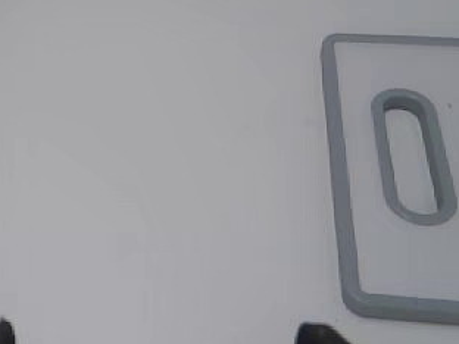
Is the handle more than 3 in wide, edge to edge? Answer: Nope.
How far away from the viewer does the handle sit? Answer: The handle sits 18.9 in from the camera.
